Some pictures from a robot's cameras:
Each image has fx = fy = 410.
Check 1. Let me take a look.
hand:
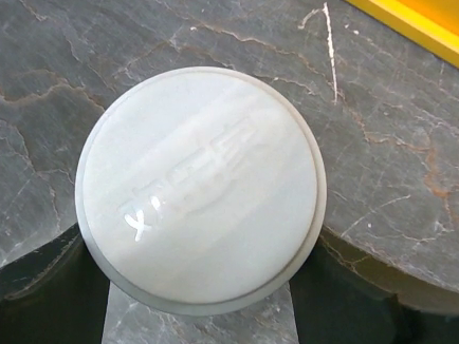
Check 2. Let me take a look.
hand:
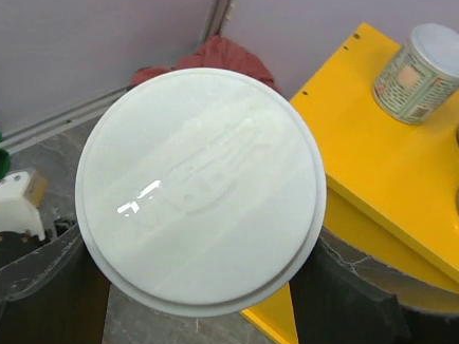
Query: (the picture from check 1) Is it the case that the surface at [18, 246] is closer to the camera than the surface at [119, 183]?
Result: Nope
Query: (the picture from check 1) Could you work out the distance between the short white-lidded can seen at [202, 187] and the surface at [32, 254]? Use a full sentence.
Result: Going straight from the short white-lidded can seen at [202, 187] to the surface at [32, 254] covers 0.045 m.
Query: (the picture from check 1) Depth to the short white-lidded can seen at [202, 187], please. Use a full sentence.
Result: The scene depth at the short white-lidded can seen at [202, 187] is 0.106 m.
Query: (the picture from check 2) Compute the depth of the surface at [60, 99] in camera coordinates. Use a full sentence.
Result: Relative to the camera, the surface at [60, 99] sits at a depth of 0.758 m.
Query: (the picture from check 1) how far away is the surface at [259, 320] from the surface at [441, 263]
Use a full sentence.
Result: In the real scene, the surface at [441, 263] and the surface at [259, 320] are separated by 0.106 m, point to point.
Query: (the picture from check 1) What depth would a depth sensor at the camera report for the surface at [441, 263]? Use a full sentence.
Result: The surface at [441, 263] lies at roughly 0.235 m from the camera.
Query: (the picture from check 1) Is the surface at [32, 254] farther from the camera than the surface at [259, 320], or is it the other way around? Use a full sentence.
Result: Between the surface at [32, 254] and the surface at [259, 320], the one lying at greater depth is the surface at [259, 320].
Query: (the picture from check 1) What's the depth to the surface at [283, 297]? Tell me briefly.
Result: The scene depth at the surface at [283, 297] is 0.231 m.
